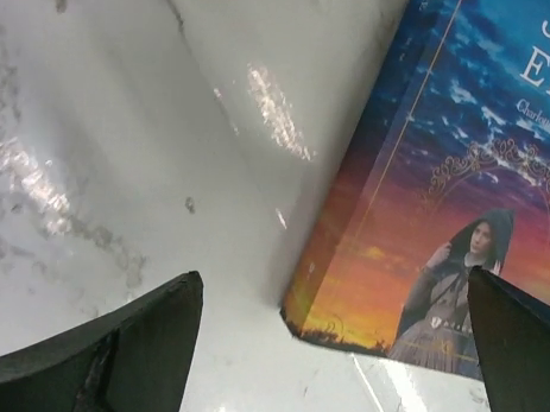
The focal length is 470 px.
Question: The book at (544, 70), left or right of the fingertips, and how much? I need it in inches.
Answer: right: 3.4

Question: How far forward until the jaws are level with the book at (544, 70)? I need it in inches. Number only.
Answer: 3.5

